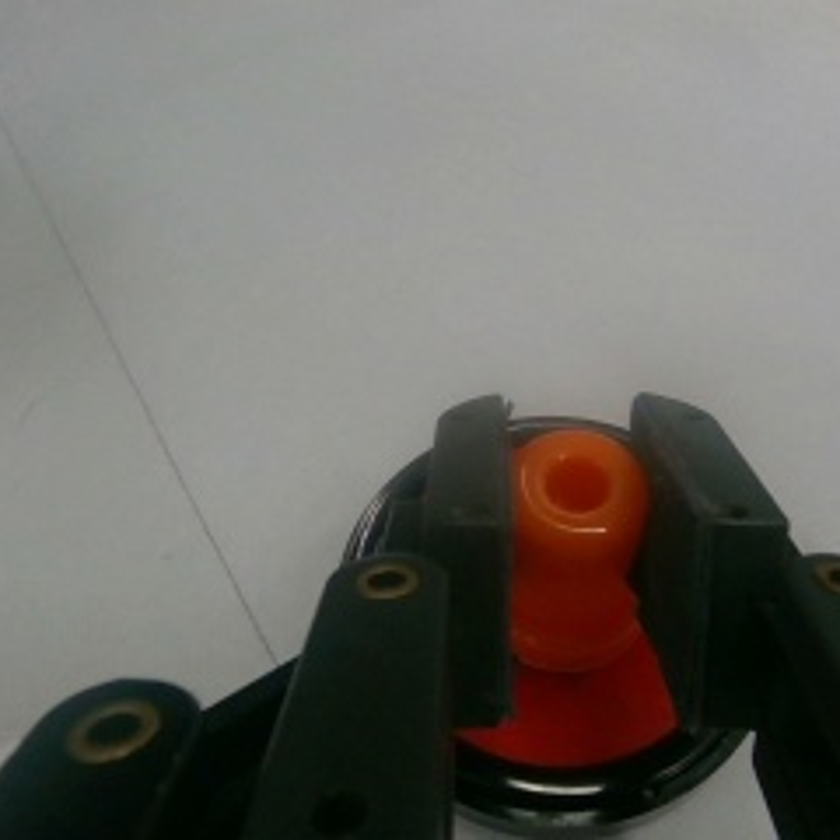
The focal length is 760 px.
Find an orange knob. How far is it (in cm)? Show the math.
Location: (579, 474)
Opposite edges: (576, 670), (582, 433)
Apparent size = sqrt((582 - 576)**2 + (670 - 433)**2) = 237 px
True size ~ 3.0 cm
Distance = focal length * true size / apparent size = 760 * 3.0 / 237 = 9.6 cm
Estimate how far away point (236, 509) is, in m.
0.145
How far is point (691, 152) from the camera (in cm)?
22.0
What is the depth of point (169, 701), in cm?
6.0
